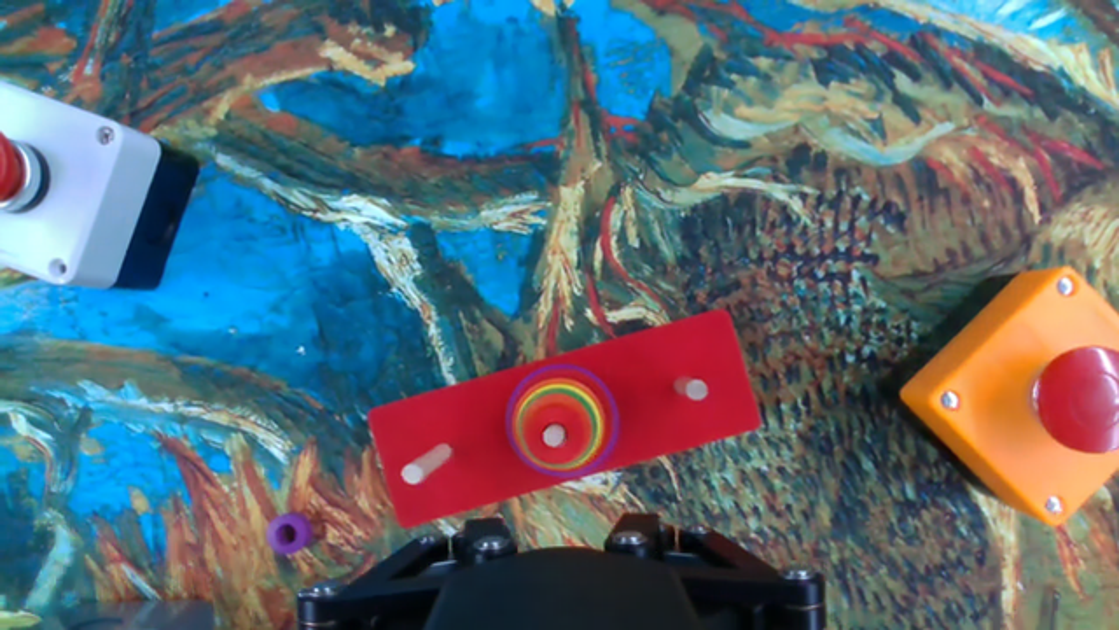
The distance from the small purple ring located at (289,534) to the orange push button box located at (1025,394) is 325 mm.
